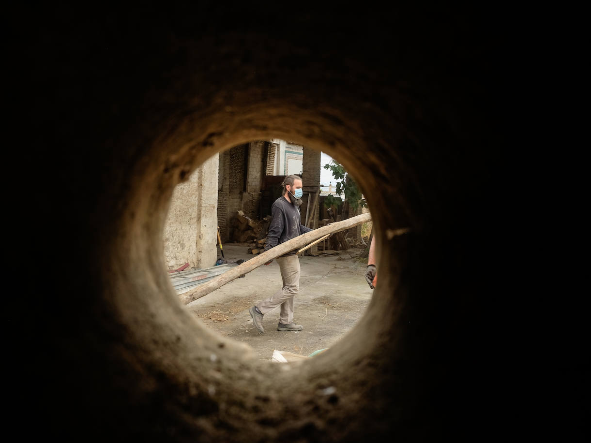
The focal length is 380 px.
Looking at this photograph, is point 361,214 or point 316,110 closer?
point 316,110

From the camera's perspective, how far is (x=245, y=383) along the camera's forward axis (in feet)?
5.18

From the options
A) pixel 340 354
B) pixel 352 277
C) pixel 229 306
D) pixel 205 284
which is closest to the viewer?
pixel 340 354

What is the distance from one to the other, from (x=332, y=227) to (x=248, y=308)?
214 centimetres

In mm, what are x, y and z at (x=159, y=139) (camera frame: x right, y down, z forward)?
(-528, -317, 1477)

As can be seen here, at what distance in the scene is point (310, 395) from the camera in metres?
1.44

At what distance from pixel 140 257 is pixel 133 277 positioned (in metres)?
0.17

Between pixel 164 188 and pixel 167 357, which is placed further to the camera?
pixel 164 188

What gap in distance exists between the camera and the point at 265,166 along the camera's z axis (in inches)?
717

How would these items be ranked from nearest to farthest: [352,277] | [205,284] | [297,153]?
[205,284] → [352,277] → [297,153]

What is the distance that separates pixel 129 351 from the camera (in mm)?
1270

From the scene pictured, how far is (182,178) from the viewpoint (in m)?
2.15

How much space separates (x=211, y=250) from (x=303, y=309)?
3.47m

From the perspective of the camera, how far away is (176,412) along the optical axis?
4.01ft

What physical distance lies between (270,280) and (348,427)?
24.4ft

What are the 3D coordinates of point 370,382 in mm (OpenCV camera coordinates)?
(261, 566, 1340)

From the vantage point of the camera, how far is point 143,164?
4.91 ft

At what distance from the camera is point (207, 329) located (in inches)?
82.8

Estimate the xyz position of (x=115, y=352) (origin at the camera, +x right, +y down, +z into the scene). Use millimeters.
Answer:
(-573, 417, 1214)

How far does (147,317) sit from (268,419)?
2.08 feet

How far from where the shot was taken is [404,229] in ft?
5.61

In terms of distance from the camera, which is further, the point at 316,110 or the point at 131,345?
the point at 316,110

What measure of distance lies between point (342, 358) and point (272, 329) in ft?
13.3
